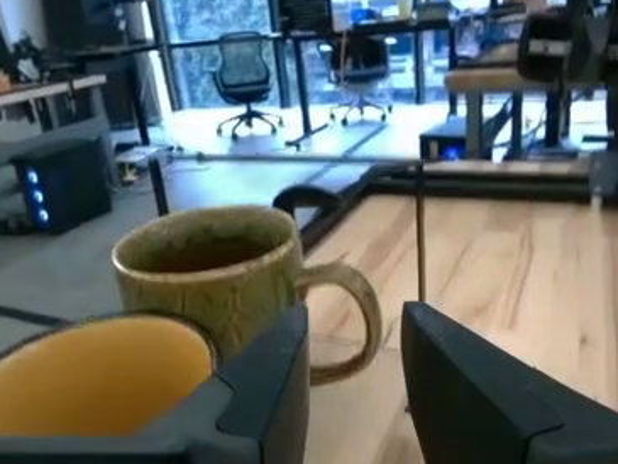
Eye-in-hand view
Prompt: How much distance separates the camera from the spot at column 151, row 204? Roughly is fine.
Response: 3.5 m

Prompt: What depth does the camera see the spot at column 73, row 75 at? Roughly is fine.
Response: 3.5 m

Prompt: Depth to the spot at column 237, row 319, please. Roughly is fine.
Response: 0.3 m

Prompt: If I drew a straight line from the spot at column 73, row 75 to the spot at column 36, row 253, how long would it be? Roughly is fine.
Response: 1.2 m

